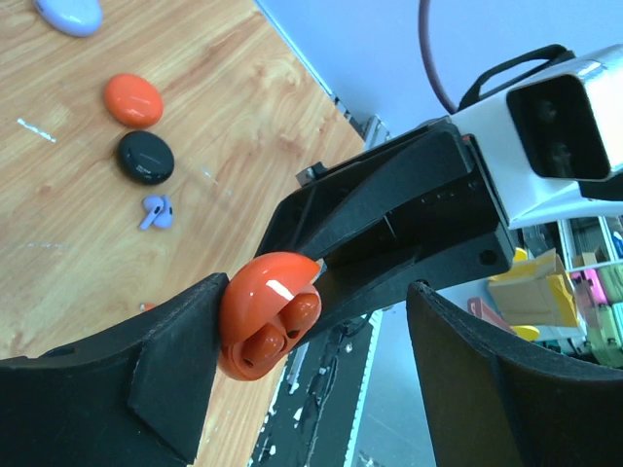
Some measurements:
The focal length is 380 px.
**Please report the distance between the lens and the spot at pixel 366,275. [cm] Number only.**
18

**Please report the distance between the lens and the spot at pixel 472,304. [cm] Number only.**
76

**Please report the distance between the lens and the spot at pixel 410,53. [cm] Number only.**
62

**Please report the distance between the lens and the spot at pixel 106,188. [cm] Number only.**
31

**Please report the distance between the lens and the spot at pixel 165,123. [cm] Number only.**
37

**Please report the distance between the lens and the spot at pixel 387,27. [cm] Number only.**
60

